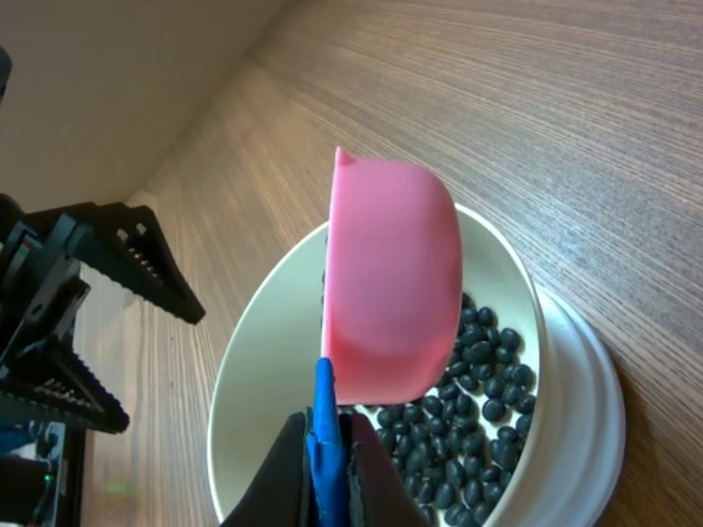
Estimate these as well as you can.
<question>Depth estimate for pixel [520, 309], please.
Options: 21 cm | 12 cm</question>
<answer>21 cm</answer>
<question>Compute the norm of the vector from pixel [327, 161] to pixel [646, 425].
Options: 67 cm | 9 cm | 35 cm | 18 cm</question>
<answer>35 cm</answer>
<question>What's the range from the camera to pixel [646, 425]?
Options: 21 cm | 5 cm | 10 cm</question>
<answer>21 cm</answer>
